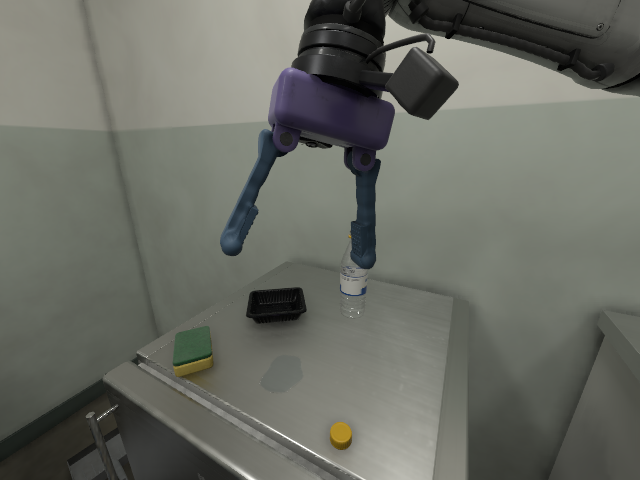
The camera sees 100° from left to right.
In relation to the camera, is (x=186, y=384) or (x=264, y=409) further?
(x=186, y=384)

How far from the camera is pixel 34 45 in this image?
1.061 metres

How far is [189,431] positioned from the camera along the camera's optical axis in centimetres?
39.2

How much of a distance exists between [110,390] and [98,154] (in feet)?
4.160

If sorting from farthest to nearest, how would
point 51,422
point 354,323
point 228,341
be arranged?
point 51,422 > point 354,323 > point 228,341

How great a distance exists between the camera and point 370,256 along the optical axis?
0.772ft

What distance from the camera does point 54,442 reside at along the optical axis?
1.219 meters

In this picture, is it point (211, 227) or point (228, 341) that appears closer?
point (228, 341)

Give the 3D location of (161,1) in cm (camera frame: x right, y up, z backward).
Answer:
(-57.2, 86.0, -96.8)

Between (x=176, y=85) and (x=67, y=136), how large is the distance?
0.592m

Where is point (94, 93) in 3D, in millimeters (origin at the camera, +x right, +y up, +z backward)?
(-1049, 681, -1249)

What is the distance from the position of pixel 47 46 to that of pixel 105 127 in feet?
1.076

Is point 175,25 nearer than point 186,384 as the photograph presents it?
No

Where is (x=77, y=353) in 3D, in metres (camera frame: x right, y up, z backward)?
(-1.209, -0.566, -1.338)

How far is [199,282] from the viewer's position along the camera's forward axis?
4.398 ft

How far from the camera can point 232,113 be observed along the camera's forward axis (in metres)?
0.959

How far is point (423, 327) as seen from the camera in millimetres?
615

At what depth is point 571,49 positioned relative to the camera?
7.55 inches

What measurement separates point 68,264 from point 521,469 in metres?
1.936

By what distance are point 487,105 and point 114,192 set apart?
1630 mm

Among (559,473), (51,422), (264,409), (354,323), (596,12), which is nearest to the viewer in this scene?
(596,12)

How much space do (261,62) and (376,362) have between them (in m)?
0.914

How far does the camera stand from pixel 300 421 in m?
0.401
